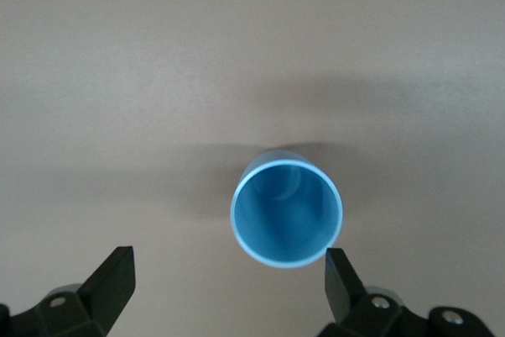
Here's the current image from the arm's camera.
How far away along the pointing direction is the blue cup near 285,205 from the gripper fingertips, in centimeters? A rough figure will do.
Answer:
The along-axis distance from the fingertips to the blue cup near 285,205 works out to 15 cm.
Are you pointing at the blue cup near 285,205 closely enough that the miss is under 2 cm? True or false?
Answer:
false
